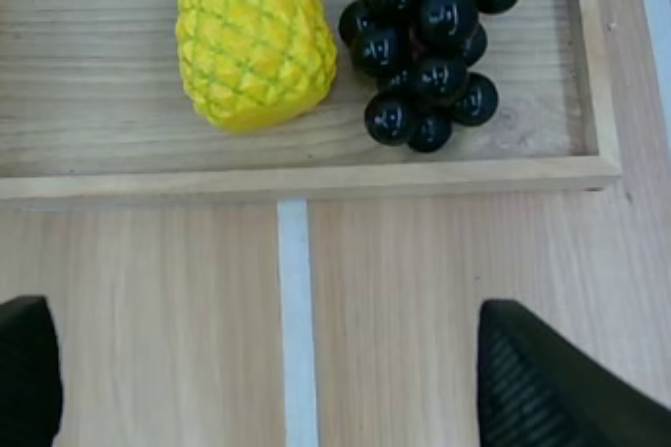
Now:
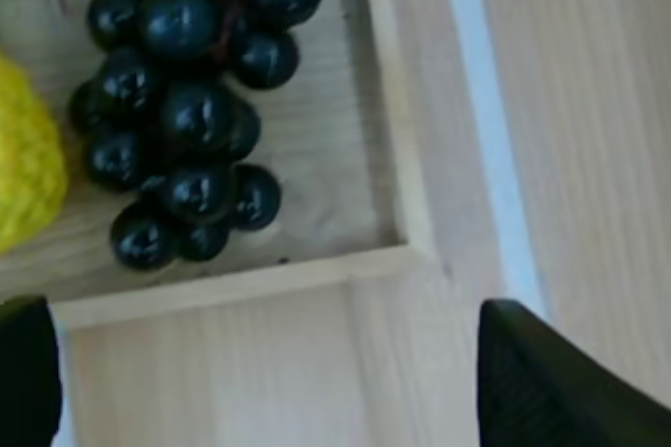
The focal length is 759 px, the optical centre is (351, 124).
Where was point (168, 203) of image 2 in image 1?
[416, 85]
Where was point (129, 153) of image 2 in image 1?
[389, 46]
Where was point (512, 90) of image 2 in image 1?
out of view
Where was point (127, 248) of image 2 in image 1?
[378, 122]
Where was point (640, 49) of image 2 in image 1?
out of view
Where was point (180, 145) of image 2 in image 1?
[429, 39]
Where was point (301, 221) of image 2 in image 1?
[508, 135]
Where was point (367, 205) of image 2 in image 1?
[562, 130]
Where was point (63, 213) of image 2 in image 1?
[320, 109]
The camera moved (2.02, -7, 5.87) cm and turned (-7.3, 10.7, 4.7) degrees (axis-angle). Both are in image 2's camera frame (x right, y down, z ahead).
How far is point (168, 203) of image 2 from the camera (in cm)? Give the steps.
In image 1: (416, 85)
Lens distortion: small
With the camera's turn undone = (416, 85) rotated by (7.3, -10.7, -4.7) degrees = (266, -13)
Shift in y = -13 - 203 = -216 px
Pixels from centre = -13 - 124 = -137 px
Depth = (focal length * move down - pixels from centre * move ahead) / shift = (759 * (-7) - (-137) * 5.87) / (-216) = (-5313 - (-804.19)) / (-216) = -4508.81 / (-216) = 20.9 cm
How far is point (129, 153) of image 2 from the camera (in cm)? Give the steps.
In image 1: (389, 46)
Lens distortion: small
With the camera's turn undone = (389, 46) rotated by (7.3, -10.7, -4.7) degrees = (235, -52)
Shift in y = -52 - 153 = -205 px
Pixels from centre = -52 - 124 = -176 px
Depth = (focal length * move down - pixels from centre * move ahead) / shift = (759 * (-7) - (-176) * 5.87) / (-205) = (-5313 - (-1033.12)) / (-205) = -4279.88 / (-205) = 20.9 cm
